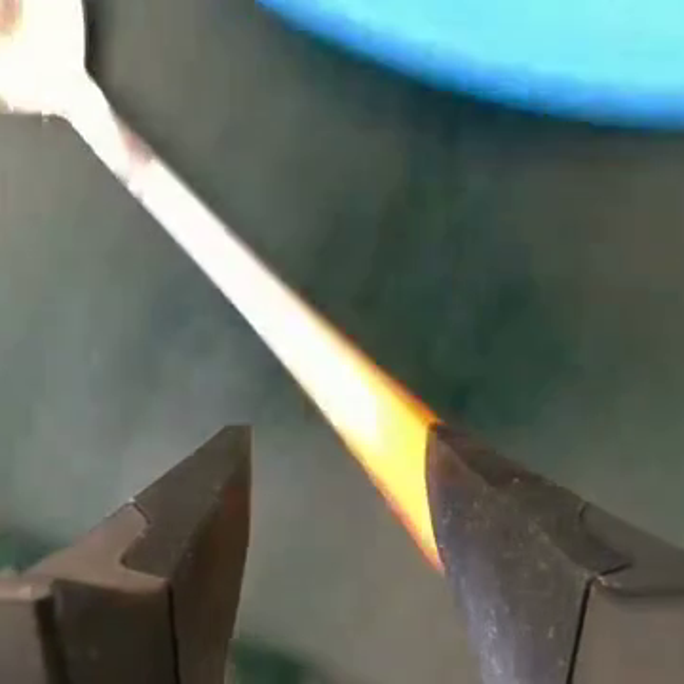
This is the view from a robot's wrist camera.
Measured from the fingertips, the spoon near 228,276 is 3.9 cm away.
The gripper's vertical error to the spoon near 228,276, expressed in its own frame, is 2.9 cm up.
